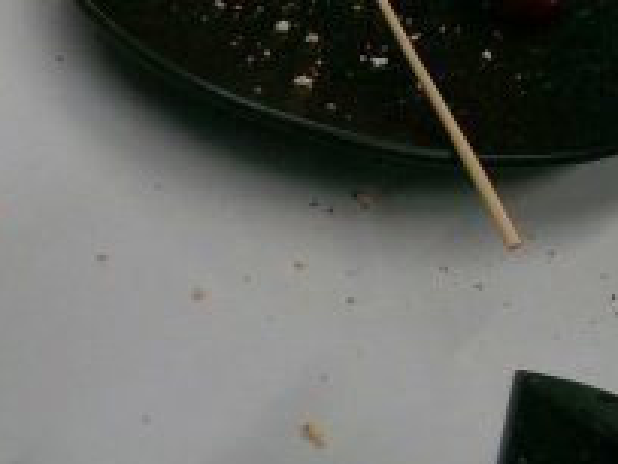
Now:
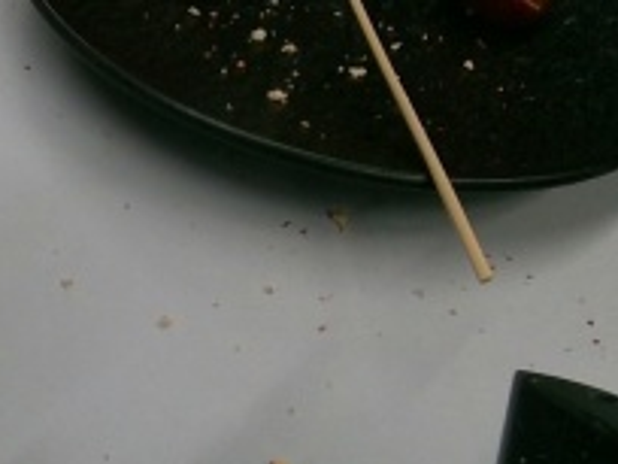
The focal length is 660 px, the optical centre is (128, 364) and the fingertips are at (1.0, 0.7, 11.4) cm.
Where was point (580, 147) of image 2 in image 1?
[599, 127]
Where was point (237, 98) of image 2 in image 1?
[264, 83]
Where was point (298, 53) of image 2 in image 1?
[321, 43]
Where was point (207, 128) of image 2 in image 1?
[237, 107]
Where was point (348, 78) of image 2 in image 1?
[370, 66]
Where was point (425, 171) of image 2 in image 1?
[452, 150]
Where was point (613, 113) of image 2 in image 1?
out of view
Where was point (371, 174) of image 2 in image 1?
[396, 149]
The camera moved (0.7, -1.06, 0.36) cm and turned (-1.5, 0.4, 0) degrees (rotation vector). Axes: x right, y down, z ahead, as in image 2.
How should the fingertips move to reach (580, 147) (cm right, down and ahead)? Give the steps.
Match in image 1: (599, 127)
Lens distortion: small
With the camera's turn undone = (599, 127) rotated by (1.5, -0.4, 0) degrees = (597, 109)
Disparity in y = 109 − 147 = -38 px
Pixels from centre = 109 − 364 = -255 px
Depth = (focal length × move down − pixels from centre × move ahead) ÷ disparity = (660 × (-1.06) − (-255) × 0.36) ÷ (-38) = (-699.6 − (-91.8)) ÷ (-38) = -607.8 ÷ (-38) = 16.0 cm
Right of the camera = (x − centre x) × depth ÷ focal length = (580 − 128) × 16.0 ÷ 660 = 11.0 cm
Down from the camera = (y − centre y) × depth ÷ focal length = (147 − 364) × 16.0 ÷ 660 = -5.3 cm
Offset = (right, down, depth) − fingertips = (11.0, -5.3, 16.0) − (1.0, 0.7, 11.4) = (10.0, -6.0, 4.6) cm
Between the fingers? no
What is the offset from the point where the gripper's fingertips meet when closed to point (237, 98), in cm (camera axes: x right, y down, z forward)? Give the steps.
Match in image 1: (264, 83)
Lens distortion: small
With the camera's turn undone = (264, 83) rotated by (1.5, -0.4, 0) degrees = (261, 63)
Disparity in y = 63 − 98 = -35 px
Pixels from centre = 63 − 364 = -301 px
Depth = (focal length × move down − pixels from centre × move ahead) ÷ disparity = (660 × (-1.06) − (-301) × 0.36) ÷ (-35) = (-699.6 − (-108.36)) ÷ (-35) = -591.24 ÷ (-35) = 16.9 cm
Right of the camera = (x − centre x) × depth ÷ focal length = (237 − 128) × 16.9 ÷ 660 = 2.8 cm
Down from the camera = (y − centre y) × depth ÷ focal length = (98 − 364) × 16.9 ÷ 660 = -6.8 cm
Offset = (right, down, depth) − fingertips = (2.8, -6.8, 16.9) − (1.0, 0.7, 11.4) = (1.8, -7.5, 5.5) cm
Between the fingers? no
